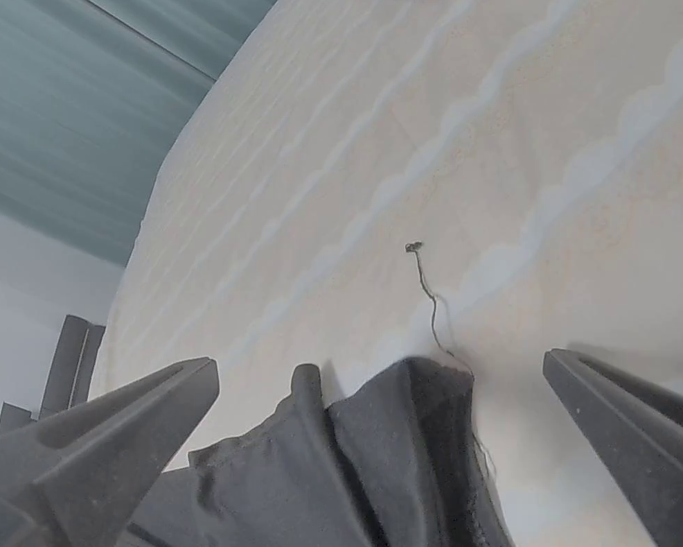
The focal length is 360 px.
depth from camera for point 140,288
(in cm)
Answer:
About 72.1 cm
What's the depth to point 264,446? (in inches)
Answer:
About 7.8 in
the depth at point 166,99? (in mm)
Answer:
About 1443 mm
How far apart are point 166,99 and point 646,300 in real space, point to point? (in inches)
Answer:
About 71.4 in
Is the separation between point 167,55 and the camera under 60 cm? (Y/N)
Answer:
N
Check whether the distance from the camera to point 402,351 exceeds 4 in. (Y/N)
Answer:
Y
